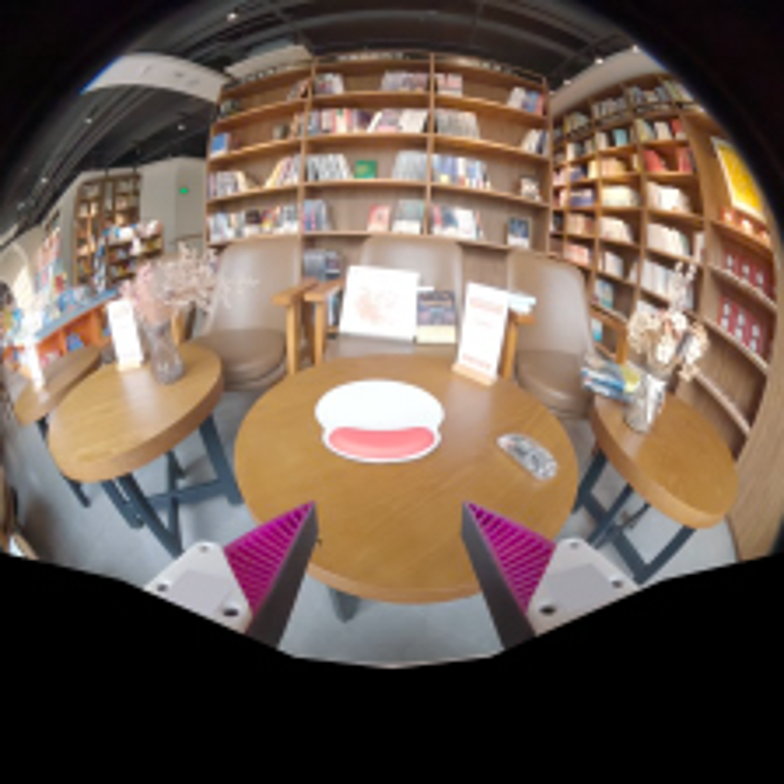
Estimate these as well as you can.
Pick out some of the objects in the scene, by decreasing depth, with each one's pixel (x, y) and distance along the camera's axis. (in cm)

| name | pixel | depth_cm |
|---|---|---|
| stack of books | [460, 222] | 185.1 |
| stack of books | [411, 211] | 184.6 |
| stack of books | [411, 166] | 166.3 |
| stack of books | [320, 166] | 165.2 |
| stack of books | [453, 169] | 164.5 |
| brown leather chair | [253, 323] | 127.9 |
| brown leather chair | [439, 260] | 123.1 |
| brown leather chair | [551, 351] | 122.9 |
| stack of books | [614, 379] | 67.7 |
| white sign stand | [484, 313] | 65.4 |
| glass flower vase | [166, 365] | 58.2 |
| clear plastic object | [526, 449] | 47.3 |
| round wooden side table | [383, 533] | 34.7 |

